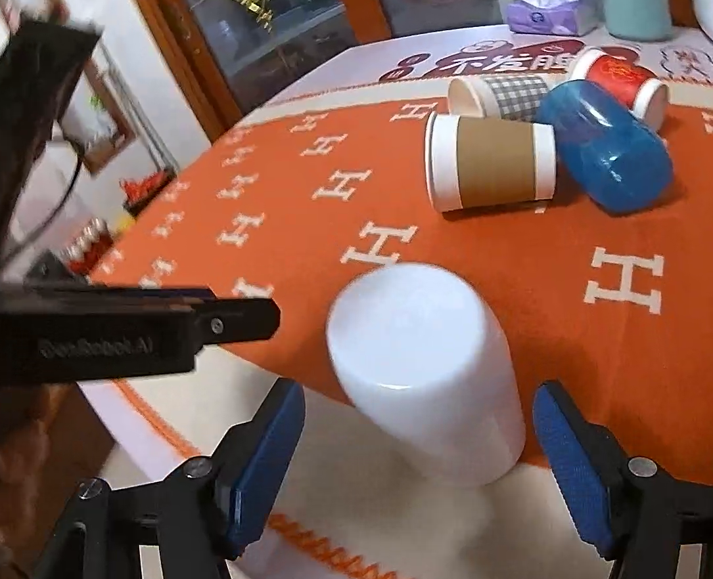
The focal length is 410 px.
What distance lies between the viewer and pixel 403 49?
68.9cm

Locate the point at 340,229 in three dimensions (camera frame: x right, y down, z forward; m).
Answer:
(-0.013, -0.049, 0.330)

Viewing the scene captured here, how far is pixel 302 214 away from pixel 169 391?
19.7 centimetres

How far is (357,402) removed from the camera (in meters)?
0.120

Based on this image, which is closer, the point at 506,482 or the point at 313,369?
the point at 506,482

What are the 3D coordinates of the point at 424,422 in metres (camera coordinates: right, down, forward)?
(0.019, 0.038, 0.110)

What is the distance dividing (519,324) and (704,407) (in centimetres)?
11.0

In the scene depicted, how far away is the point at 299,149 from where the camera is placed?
1.601 ft

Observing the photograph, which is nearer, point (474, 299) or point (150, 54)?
point (474, 299)

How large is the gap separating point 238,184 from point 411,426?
446 millimetres

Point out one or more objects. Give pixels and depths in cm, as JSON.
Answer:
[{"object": "plain white cup", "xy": [426, 374], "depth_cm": 10.5}]

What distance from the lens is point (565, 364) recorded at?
0.586 ft

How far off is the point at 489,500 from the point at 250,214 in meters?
0.359

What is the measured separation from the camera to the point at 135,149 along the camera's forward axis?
1.513 metres

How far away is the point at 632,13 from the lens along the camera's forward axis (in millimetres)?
389

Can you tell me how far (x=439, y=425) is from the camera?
111 mm

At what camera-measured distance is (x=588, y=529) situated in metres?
0.064

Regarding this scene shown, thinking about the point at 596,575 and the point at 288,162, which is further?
the point at 288,162
